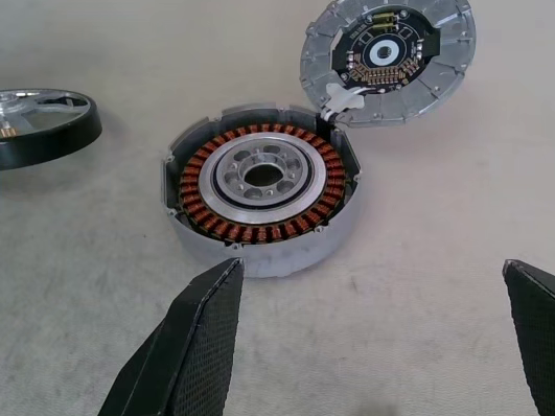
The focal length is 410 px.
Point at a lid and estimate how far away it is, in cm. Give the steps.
Pixel: (389, 50)
Edge pixels: (301, 65), (474, 35)
Apparent span = √((474 − 301)² + (65 − 35)²) = 176 px
Real span ≈ 9.0 cm
Distance from the camera = focal length × real span / apparent span = 410 × 9.0 / 176 = 21.0 cm
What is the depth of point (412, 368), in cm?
15.5
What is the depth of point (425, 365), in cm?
15.6
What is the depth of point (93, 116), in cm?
22.4
